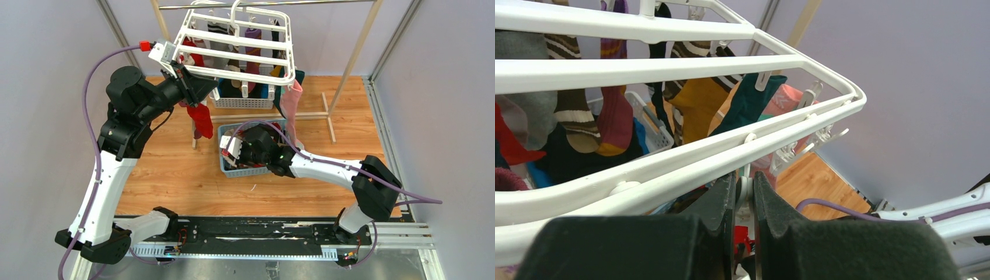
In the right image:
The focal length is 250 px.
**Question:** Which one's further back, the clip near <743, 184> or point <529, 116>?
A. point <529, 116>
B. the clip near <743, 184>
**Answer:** A

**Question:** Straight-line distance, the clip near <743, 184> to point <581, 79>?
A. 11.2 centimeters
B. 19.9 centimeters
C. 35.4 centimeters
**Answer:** A

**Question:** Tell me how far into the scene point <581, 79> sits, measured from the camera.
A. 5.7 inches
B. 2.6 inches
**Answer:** A

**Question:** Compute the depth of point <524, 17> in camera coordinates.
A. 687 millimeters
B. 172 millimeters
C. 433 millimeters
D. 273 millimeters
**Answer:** B

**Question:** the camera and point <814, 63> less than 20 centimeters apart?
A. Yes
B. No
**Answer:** B

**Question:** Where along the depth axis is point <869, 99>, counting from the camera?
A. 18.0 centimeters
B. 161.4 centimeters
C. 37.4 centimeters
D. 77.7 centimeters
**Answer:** D

